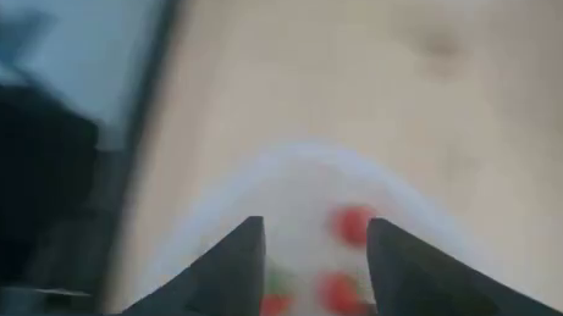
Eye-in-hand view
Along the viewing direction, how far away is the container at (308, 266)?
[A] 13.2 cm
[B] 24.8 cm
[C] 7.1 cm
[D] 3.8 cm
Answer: B
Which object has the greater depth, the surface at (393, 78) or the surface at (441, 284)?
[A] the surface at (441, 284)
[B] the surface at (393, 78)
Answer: B
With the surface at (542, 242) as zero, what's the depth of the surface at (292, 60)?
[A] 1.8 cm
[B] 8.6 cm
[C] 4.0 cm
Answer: B
